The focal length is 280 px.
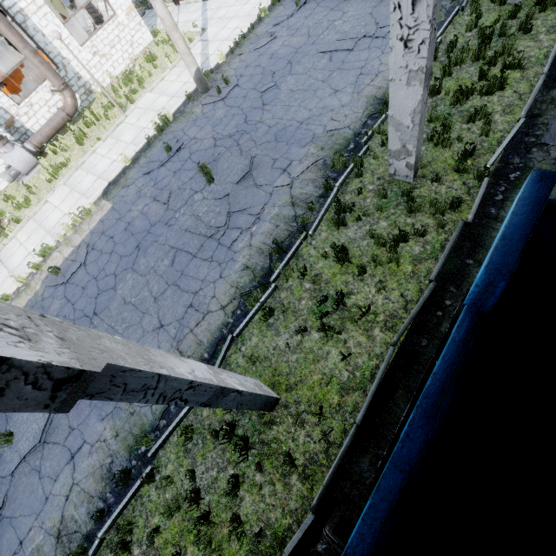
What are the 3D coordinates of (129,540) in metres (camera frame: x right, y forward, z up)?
(-2.74, 5.15, -4.87)

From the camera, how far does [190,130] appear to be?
10.9 m

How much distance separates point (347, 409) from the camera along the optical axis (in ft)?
16.4

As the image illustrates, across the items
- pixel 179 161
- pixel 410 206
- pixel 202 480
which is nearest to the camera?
pixel 202 480

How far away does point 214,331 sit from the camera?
662cm

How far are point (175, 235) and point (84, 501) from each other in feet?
21.8

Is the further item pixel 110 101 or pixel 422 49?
pixel 110 101

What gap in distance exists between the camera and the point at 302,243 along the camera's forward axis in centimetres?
688

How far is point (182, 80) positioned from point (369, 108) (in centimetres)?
976

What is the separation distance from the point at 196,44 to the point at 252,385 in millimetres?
17367

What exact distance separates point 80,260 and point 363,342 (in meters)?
9.61

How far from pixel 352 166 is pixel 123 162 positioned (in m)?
9.26

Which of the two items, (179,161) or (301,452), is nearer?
(301,452)

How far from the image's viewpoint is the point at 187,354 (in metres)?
6.60

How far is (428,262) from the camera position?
5.66 meters

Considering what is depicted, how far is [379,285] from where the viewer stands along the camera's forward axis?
5.48m

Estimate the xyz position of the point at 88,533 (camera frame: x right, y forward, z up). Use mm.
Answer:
(-3790, 5551, -5108)

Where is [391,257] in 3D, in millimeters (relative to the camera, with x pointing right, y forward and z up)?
(2436, 5973, 439)

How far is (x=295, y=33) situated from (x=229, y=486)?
15.4 metres

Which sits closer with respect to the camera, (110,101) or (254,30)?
(254,30)

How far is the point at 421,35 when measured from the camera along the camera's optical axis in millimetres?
4129

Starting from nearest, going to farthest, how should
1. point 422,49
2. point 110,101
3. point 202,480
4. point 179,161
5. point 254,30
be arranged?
point 422,49
point 202,480
point 179,161
point 254,30
point 110,101

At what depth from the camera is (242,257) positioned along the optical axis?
7312 mm
